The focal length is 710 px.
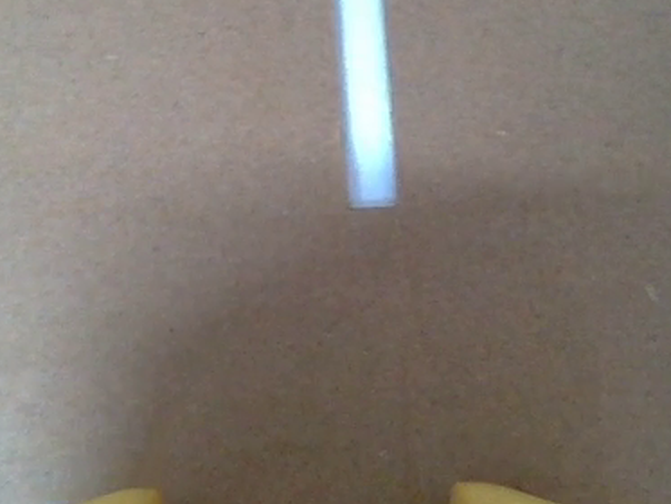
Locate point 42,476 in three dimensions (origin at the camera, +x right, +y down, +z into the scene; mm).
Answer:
(-43, 33, 100)

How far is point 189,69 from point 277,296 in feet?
0.121

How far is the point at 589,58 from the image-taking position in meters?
0.104

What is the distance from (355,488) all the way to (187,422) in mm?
25

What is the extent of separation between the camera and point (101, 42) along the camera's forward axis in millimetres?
107

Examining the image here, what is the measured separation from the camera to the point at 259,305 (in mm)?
102

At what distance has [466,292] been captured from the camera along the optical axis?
101 mm

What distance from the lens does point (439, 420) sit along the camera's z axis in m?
0.099

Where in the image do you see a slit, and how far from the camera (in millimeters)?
(360,22), 106 millimeters

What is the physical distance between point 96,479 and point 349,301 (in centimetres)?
4.5

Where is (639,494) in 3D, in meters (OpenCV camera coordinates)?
(0.041, 0.032, 0.097)

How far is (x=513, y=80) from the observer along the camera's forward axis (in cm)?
10.4

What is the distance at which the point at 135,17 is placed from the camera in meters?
0.108

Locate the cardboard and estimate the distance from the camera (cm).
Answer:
(76, 184), 10.5 cm

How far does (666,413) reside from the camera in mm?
98
